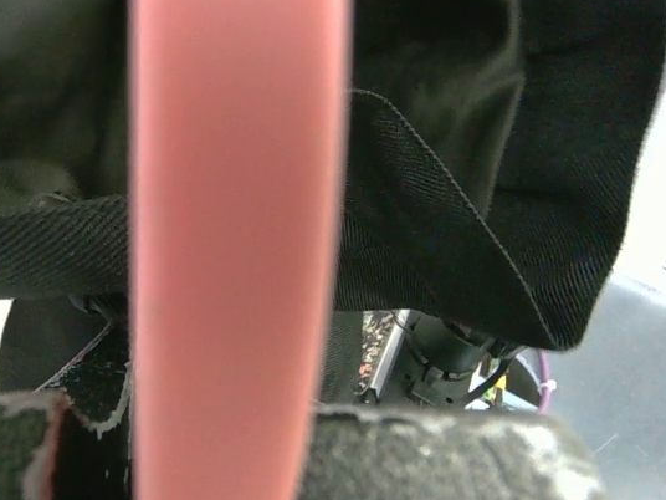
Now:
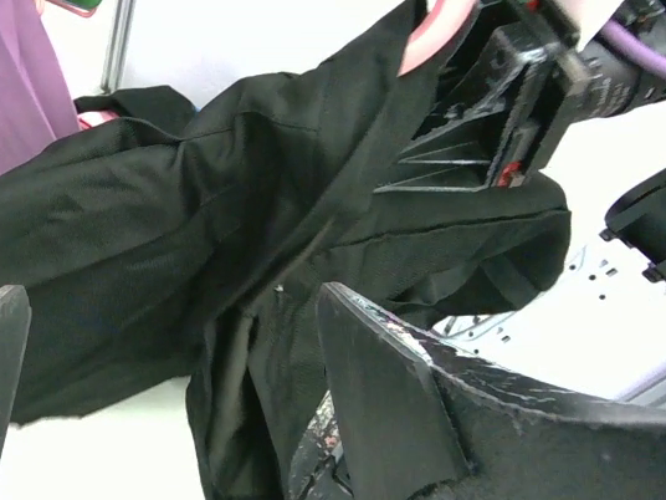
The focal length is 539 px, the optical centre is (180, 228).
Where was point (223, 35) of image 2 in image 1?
out of view
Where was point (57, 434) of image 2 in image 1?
hidden
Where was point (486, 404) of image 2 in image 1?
on the gripper
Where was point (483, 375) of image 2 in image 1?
on the gripper
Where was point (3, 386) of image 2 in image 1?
on the gripper
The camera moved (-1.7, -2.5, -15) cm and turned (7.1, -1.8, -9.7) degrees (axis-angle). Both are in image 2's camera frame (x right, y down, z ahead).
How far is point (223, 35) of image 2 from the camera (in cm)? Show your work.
Same point in image 1: out of view, so can't triangulate
Estimated depth ≈ 91.4 cm
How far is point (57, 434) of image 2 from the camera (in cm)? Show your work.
Same point in image 1: hidden, so can't triangulate
Estimated depth ≈ 55.9 cm
